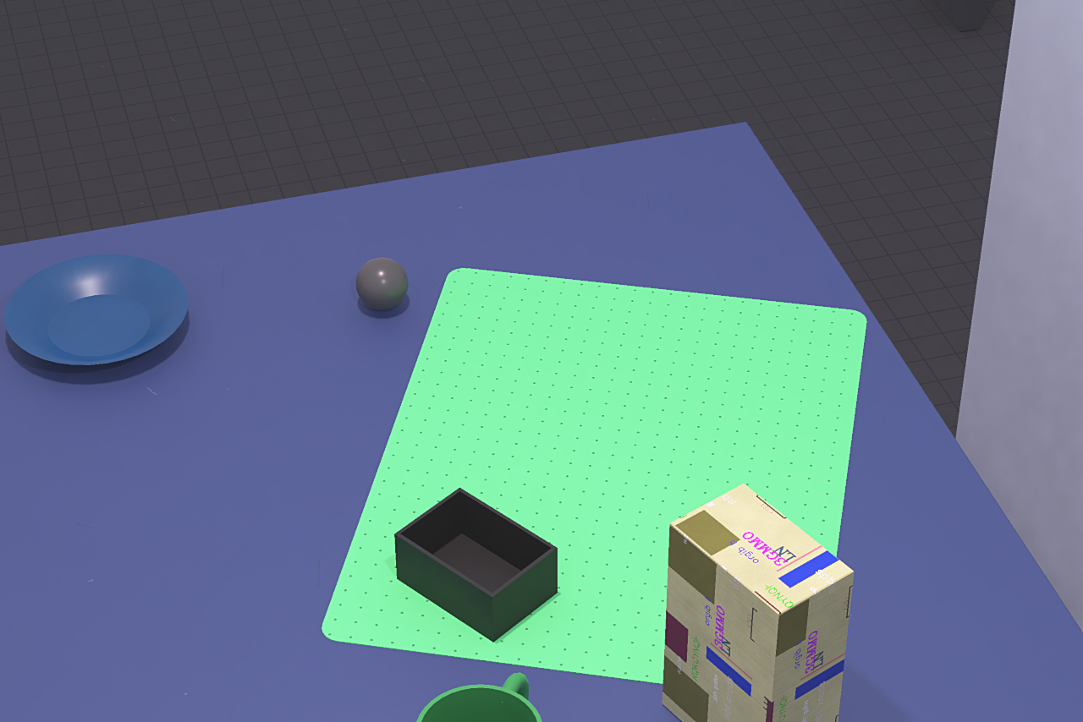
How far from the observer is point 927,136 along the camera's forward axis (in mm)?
3356

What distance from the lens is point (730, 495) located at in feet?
5.099

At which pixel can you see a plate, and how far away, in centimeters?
(96, 309), 197.6 centimeters

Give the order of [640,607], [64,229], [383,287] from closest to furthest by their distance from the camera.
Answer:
1. [640,607]
2. [383,287]
3. [64,229]

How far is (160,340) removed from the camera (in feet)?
6.290

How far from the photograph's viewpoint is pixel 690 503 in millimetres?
1796

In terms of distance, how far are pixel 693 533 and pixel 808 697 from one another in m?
0.130

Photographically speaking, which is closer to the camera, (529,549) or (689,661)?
(689,661)

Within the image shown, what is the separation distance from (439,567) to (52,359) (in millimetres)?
404

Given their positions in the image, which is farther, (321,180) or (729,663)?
(321,180)

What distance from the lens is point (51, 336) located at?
6.393ft

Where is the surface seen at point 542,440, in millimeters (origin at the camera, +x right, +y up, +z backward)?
(1, -60, -1853)

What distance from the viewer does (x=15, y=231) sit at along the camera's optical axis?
318.5 centimetres

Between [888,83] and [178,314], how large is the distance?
174.6 cm

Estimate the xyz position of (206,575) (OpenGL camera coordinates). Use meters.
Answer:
(-0.241, -0.154, -1.738)

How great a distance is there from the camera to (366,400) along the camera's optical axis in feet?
6.206

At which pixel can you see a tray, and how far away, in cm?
(476, 564), 174.1 cm

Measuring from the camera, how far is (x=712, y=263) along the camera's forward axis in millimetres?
2031

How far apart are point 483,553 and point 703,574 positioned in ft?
0.876
